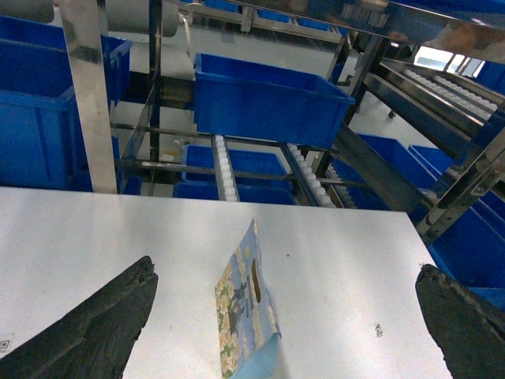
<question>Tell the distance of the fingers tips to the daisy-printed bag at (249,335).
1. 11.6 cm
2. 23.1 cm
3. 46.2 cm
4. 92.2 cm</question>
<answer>2</answer>
